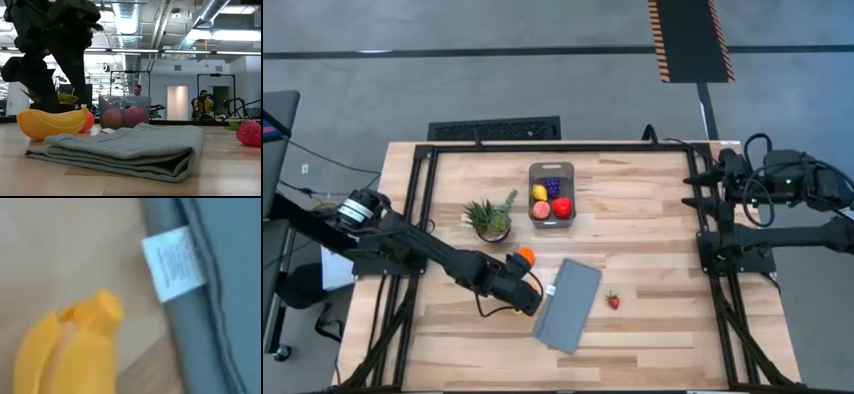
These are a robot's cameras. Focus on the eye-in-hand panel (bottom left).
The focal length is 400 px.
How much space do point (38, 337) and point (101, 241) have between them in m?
0.06

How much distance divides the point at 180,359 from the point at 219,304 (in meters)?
0.03

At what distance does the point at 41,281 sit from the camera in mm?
151

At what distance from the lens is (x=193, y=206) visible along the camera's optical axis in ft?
0.55

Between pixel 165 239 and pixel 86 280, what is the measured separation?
0.114 feet

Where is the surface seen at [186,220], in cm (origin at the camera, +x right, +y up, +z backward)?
(2.2, 3.0, -17.0)

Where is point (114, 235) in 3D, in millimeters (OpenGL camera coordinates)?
(-7, 24, -165)

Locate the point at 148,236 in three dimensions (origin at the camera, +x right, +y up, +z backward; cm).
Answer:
(0.7, 2.4, -17.1)

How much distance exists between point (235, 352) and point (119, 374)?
5.2 centimetres

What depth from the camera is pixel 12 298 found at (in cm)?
14.6

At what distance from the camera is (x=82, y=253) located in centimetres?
15.9

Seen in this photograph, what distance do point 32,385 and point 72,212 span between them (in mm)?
72

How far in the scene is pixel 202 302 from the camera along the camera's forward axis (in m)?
0.17

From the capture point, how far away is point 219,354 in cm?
17.3

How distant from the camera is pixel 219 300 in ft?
0.56

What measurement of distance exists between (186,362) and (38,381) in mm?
74

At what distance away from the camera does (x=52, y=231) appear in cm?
15.4

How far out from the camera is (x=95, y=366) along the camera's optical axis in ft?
0.40
